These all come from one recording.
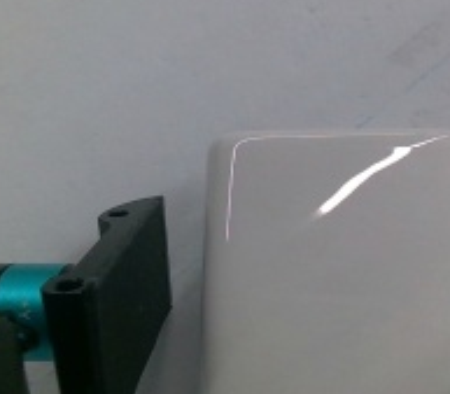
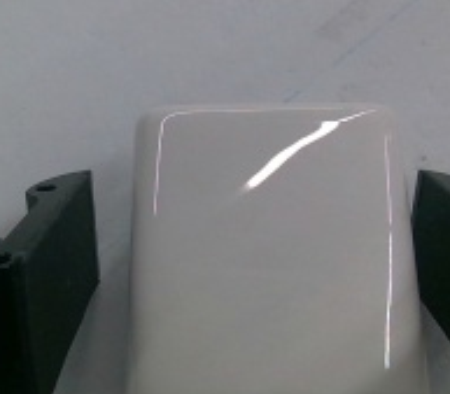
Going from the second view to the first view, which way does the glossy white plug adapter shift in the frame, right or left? Right
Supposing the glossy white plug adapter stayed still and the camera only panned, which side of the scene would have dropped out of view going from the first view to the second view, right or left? Left
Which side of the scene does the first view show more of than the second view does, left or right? Left
